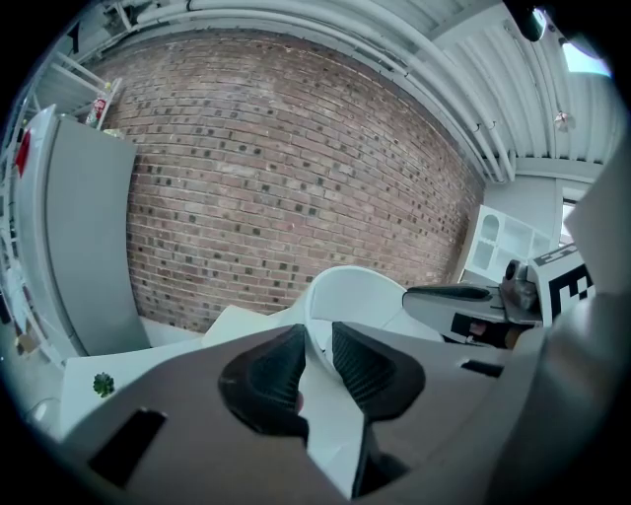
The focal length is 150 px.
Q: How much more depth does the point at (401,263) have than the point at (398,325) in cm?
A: 98.1
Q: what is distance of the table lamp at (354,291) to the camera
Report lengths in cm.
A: 16.7
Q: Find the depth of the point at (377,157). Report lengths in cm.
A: 84.2
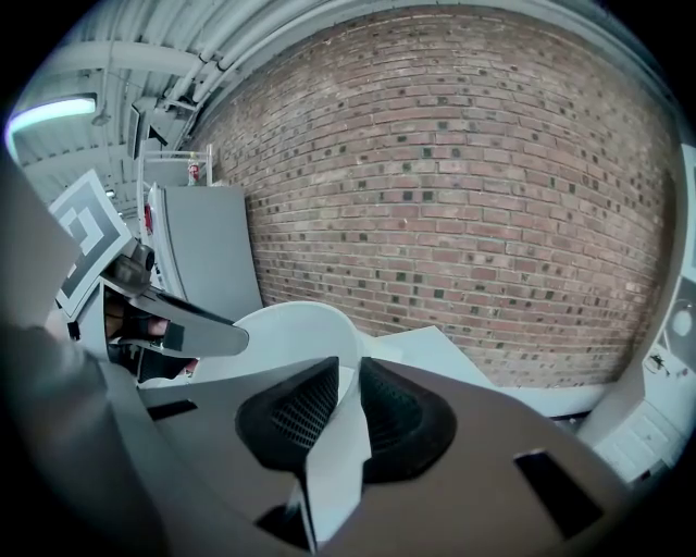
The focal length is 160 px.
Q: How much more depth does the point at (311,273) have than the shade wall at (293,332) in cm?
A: 78.6
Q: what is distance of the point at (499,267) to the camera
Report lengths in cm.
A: 53.6
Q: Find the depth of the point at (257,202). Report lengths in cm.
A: 97.1
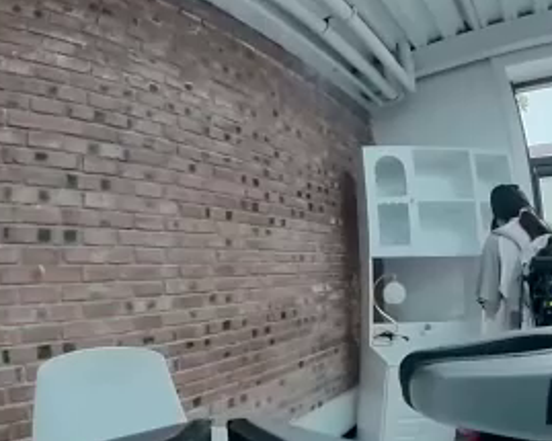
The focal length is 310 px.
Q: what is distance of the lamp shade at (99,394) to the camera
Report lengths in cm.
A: 26.4
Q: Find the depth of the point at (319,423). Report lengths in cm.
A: 164.5
